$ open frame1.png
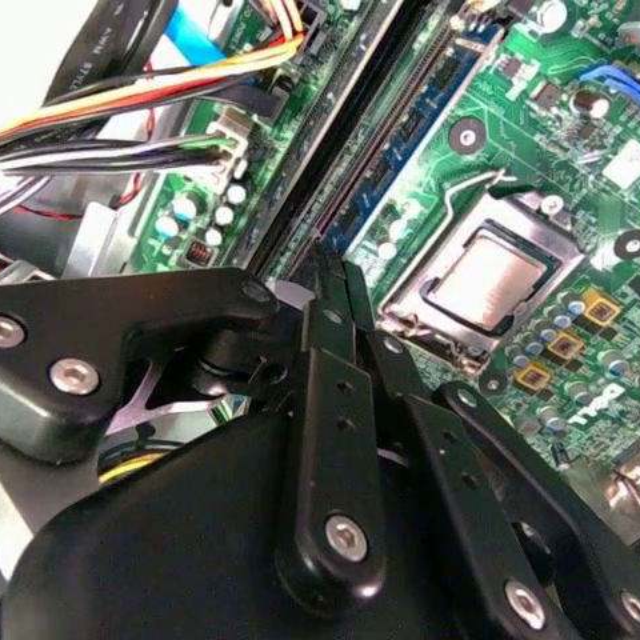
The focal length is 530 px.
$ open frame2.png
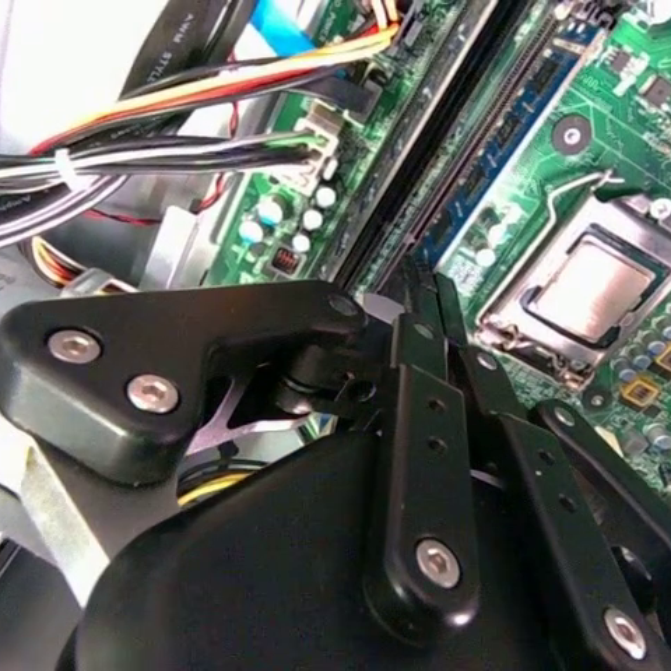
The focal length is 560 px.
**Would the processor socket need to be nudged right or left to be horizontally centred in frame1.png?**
left

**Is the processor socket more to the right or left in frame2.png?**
right

